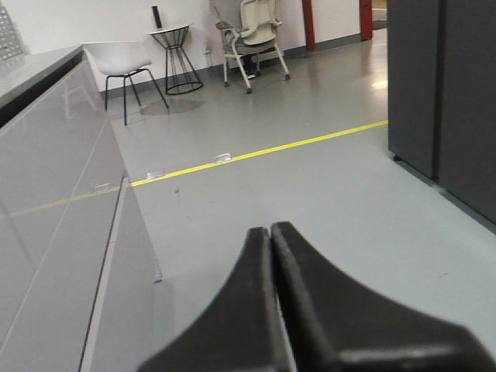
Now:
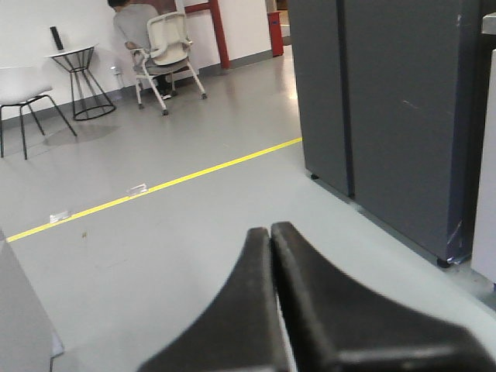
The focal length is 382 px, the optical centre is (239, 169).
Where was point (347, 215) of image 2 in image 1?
[428, 196]
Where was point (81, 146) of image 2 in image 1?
[172, 117]
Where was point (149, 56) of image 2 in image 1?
[240, 36]
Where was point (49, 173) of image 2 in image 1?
[145, 138]
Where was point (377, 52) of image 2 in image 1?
[478, 33]
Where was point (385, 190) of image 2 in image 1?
[471, 173]
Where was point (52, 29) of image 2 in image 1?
[153, 8]
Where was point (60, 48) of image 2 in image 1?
[159, 26]
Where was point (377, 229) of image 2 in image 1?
[458, 212]
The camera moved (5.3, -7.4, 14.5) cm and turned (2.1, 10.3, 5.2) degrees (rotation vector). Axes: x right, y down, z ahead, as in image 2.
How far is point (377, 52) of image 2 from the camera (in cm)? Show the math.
In image 1: (478, 33)
Lens distortion: small
With the camera's turn undone = (478, 33) rotated by (-2.1, -10.3, -5.2) degrees = (378, 43)
Disparity in y = 43 - 52 = -9 px, too small to triangulate
Depth by eye ~ 122.6 cm
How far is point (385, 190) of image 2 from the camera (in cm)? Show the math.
In image 1: (471, 173)
Lens distortion: small
With the camera's turn undone = (471, 173) rotated by (-2.1, -10.3, -5.2) degrees = (386, 170)
Disparity in y = 170 - 190 = -20 px
Pixels from centre = 170 - 169 = 1 px
Depth = (focal length * move down - pixels from centre * move ahead) / disparity = (382 * (-7.4) - 1 * 14.5) / (-20) = (-2826.8 - 14.5) / (-20) = -2841.3 / (-20) = 142.1 cm
